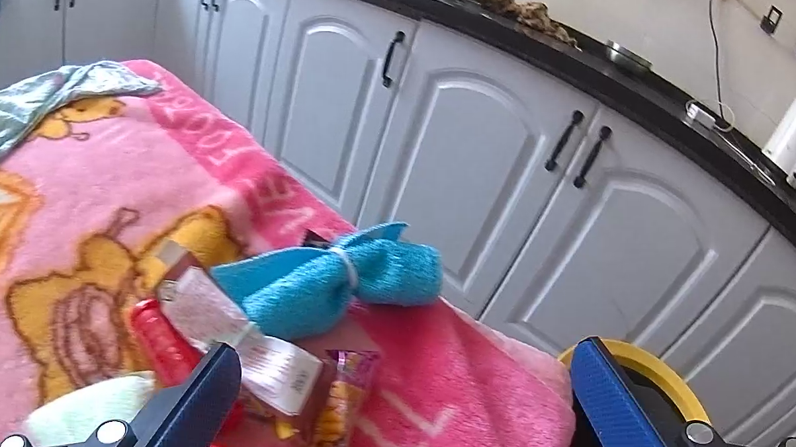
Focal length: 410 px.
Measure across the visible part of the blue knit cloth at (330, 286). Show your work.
Actual size: about 5.0 cm
Opposite edges: (321, 249), (339, 320)
Size in the image = sqrt((339 - 321)^2 + (320 - 249)^2) = 73 px
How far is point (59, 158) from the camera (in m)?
0.31
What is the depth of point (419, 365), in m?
0.27
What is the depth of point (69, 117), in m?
0.37
